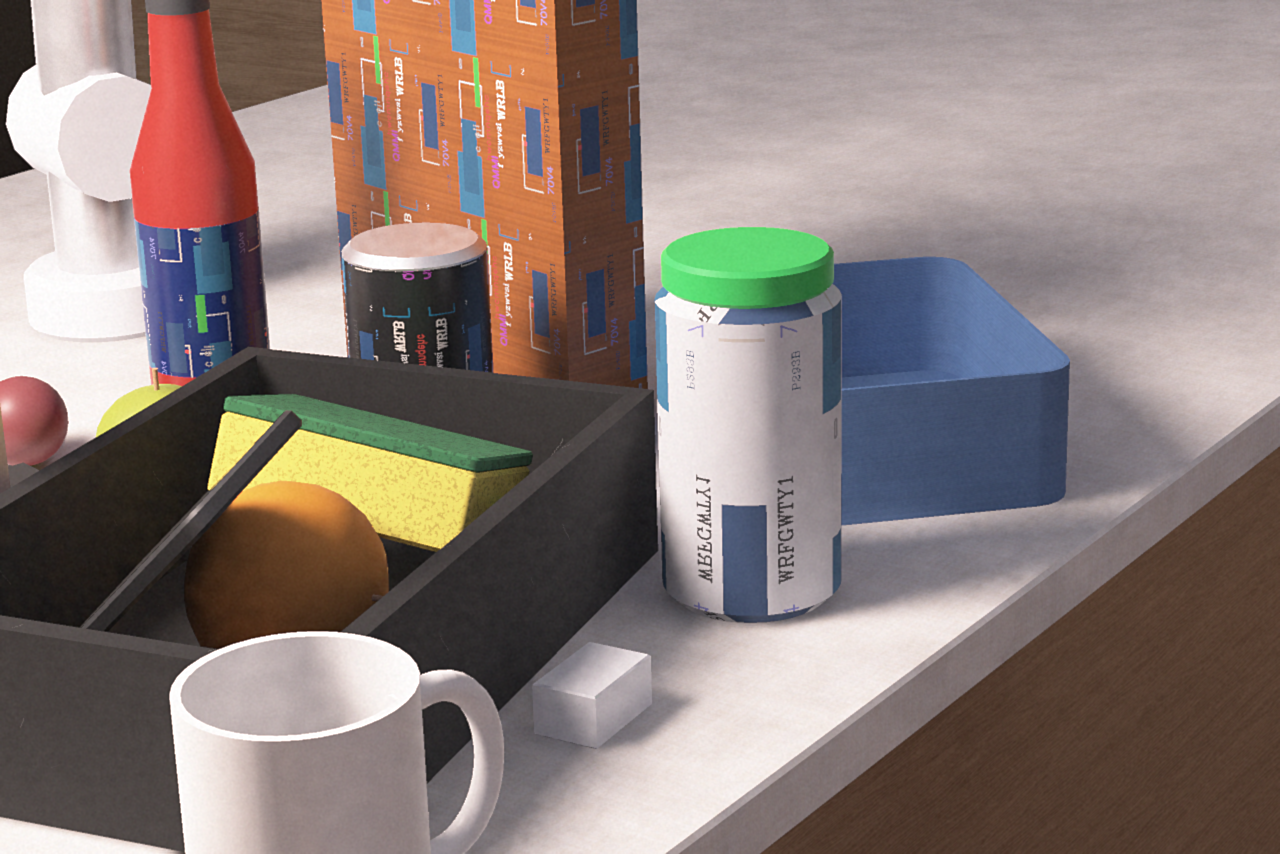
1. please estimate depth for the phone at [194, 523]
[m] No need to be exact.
Roughly 0.86 meters.
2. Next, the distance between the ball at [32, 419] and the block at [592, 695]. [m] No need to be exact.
Roughly 0.41 meters.
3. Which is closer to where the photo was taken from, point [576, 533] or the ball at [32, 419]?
Point [576, 533].
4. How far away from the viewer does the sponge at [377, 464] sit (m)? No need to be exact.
Roughly 1.01 meters.
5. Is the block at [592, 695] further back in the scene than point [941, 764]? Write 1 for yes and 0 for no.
0
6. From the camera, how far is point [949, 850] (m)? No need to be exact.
Roughly 2.61 meters.
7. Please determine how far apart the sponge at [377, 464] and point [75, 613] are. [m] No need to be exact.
Roughly 0.14 meters.
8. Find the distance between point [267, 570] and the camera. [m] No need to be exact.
Roughly 0.94 meters.
